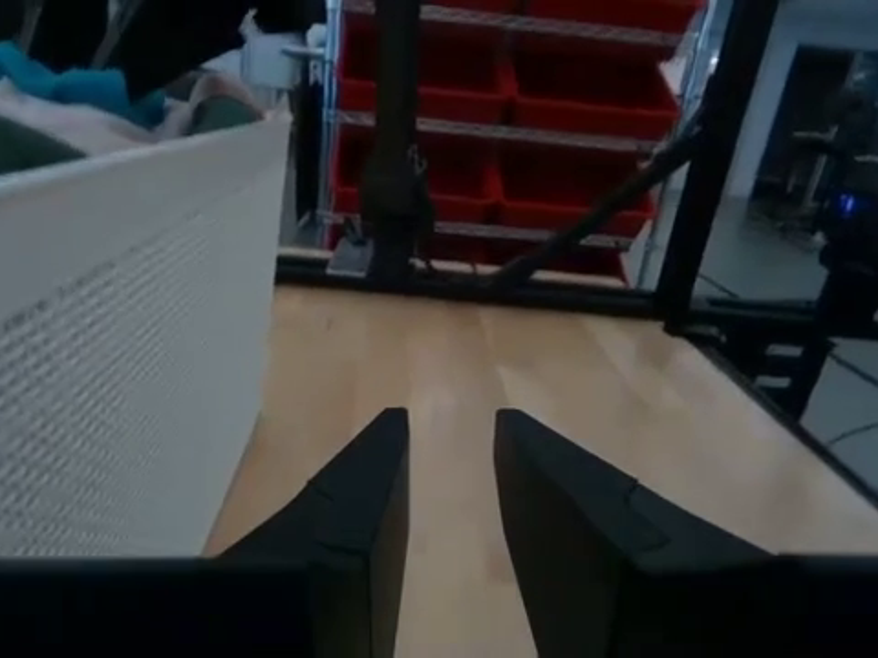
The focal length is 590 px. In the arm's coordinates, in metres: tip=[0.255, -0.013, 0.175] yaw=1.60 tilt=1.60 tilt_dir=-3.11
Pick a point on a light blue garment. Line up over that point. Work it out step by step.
Light blue garment: pixel (72, 88)
Spot straight below the gripper: below the picture
Gap right in the picture ≈ -0.148 m
Gap up in the picture ≈ 0.152 m
Picture right, in the arm's axes = (cos(yaw), sin(yaw)) = (cos(1.60), sin(1.60)) = (-0.029, 1.000)
Picture up, in the arm's axes = (-sin(yaw), cos(yaw)) = (-1.000, -0.029)
Move = gap right × picture right + gap up × picture up = -0.148 × (-0.029, 1.000) + 0.152 × (-1.000, -0.029) = (-0.148, -0.152) m
Goal = tip + move = (0.255, -0.013) + (-0.148, -0.152) = (0.107, -0.165) m
Length of the move = √((-0.148)² + (-0.152)²) = 0.212 m
Lined up before moving (within 0.02 m)? 0.212 ≥ 0.02, so no
